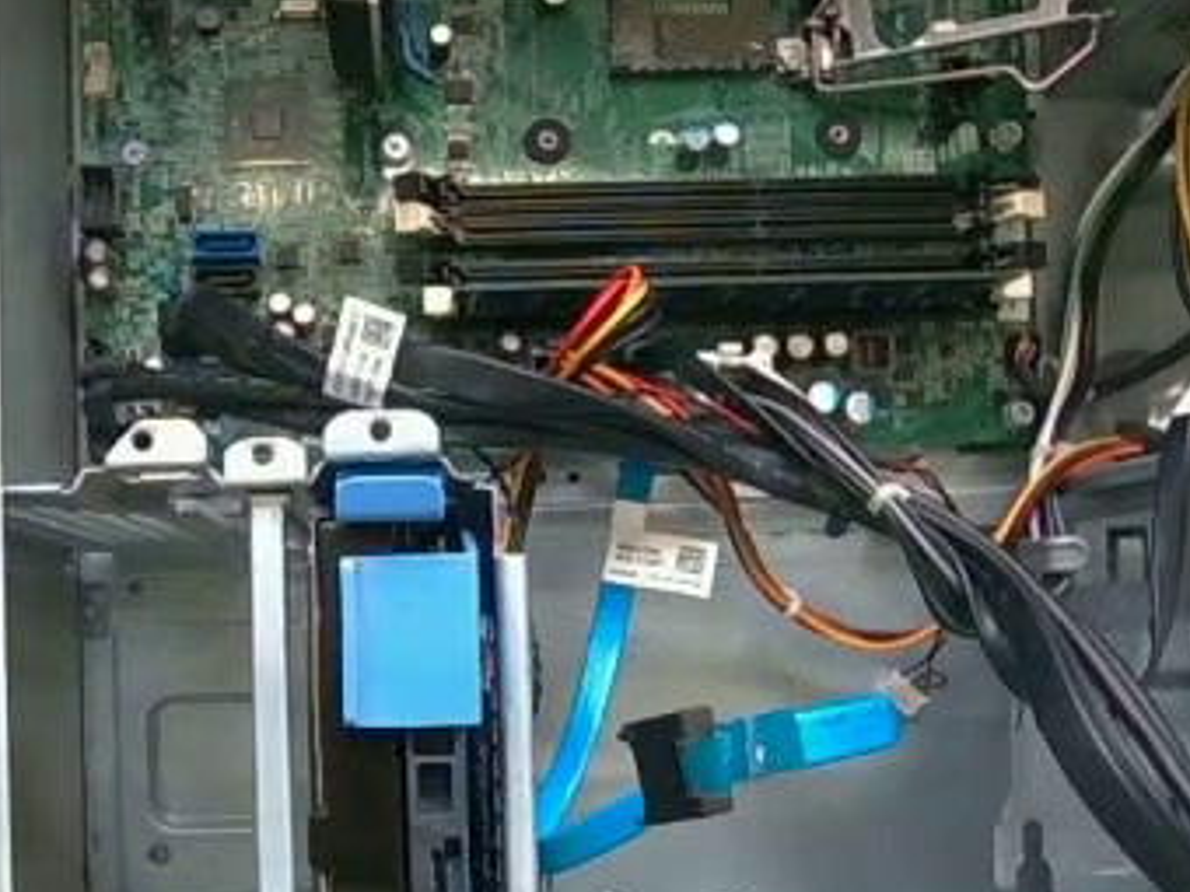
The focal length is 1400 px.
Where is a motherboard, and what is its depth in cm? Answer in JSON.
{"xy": [470, 22], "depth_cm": 35.5}
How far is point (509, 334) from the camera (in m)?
0.34
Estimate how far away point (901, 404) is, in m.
0.35
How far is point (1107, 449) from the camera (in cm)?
32.6
